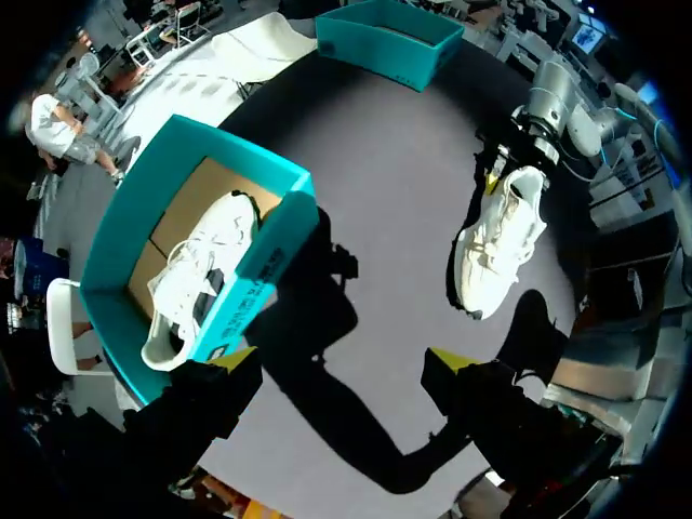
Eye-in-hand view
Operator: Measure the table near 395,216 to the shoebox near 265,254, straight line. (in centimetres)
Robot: Roughly 22.2 cm.
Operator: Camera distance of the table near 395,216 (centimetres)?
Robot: About 36.5 cm from the camera.
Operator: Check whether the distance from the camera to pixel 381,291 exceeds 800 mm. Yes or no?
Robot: No.
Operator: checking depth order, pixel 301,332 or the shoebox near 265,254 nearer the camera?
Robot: The nearer one is the shoebox near 265,254.
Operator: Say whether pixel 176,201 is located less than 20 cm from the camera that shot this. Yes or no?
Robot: No.
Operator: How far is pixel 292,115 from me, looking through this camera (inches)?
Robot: Close to 15.4 in.
